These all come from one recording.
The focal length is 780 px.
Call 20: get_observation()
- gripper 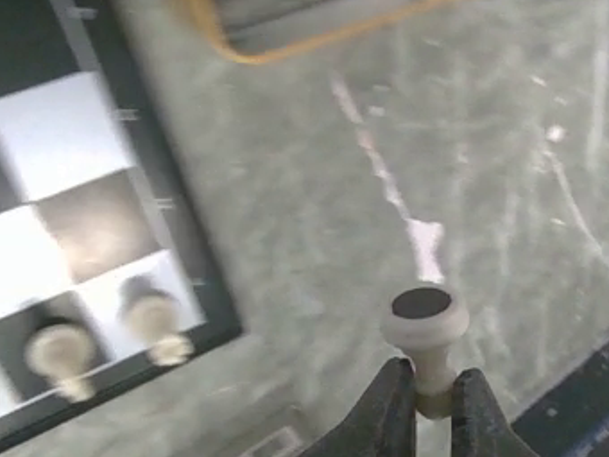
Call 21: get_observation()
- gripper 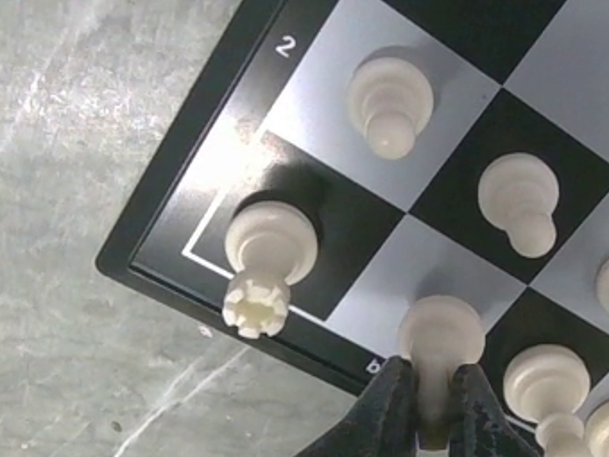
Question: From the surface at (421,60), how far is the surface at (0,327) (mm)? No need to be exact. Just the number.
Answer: 119

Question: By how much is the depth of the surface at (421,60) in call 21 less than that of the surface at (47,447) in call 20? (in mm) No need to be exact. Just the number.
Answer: 166

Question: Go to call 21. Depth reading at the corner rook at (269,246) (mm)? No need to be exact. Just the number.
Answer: 149

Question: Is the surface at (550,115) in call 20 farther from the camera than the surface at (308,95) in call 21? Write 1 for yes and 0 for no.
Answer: 1

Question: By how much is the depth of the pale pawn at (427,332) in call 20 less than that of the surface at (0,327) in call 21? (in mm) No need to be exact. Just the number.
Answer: 68

